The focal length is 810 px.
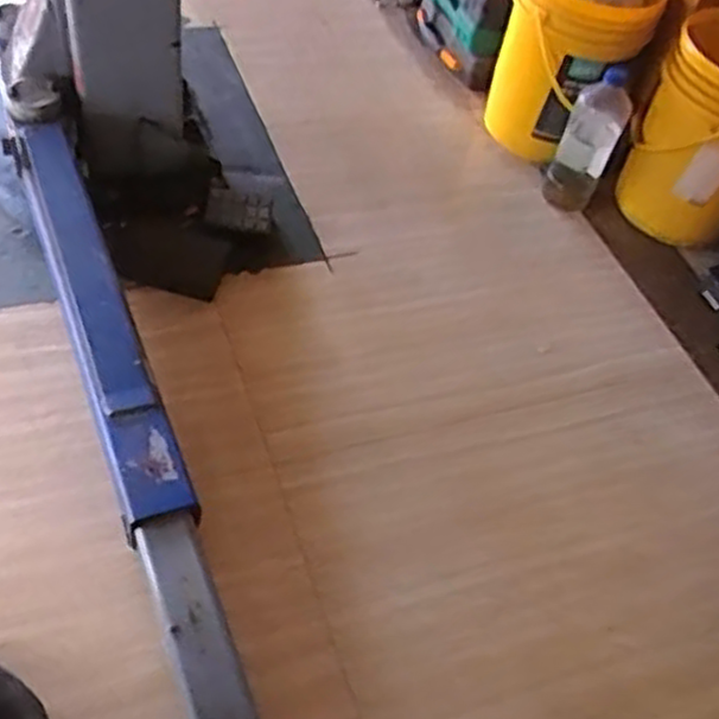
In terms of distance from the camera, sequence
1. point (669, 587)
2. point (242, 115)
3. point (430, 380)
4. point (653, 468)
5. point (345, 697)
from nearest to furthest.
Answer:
point (345, 697), point (669, 587), point (653, 468), point (430, 380), point (242, 115)

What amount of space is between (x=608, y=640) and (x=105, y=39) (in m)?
1.140

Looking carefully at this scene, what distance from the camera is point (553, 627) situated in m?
1.091

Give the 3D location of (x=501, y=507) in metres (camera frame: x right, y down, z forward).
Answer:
(0.211, 0.221, 1.216)

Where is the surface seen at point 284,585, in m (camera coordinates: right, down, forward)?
(-0.102, 0.307, 1.098)

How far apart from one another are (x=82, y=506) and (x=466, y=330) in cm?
69.9

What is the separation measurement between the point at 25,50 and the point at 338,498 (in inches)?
35.09

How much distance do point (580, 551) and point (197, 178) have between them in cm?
92.0

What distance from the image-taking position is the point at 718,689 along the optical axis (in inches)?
41.37

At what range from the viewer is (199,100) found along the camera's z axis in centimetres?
173.7

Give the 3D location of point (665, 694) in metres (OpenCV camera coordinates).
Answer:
(0.389, 0.428, 1.041)

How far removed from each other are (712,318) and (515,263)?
36.1 centimetres

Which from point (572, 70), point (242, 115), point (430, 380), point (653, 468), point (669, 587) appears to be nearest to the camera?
point (669, 587)

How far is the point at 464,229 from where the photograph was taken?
1604mm

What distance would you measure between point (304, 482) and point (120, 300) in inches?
14.96

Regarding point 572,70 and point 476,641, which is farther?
point 572,70

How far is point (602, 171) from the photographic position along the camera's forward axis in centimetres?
166.2

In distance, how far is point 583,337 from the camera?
4.811 ft

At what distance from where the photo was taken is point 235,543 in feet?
3.721

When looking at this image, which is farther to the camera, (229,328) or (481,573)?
(229,328)

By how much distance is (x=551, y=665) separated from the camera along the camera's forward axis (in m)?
1.056

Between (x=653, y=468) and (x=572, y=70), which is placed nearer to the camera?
(x=653, y=468)

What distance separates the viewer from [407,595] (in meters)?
1.110
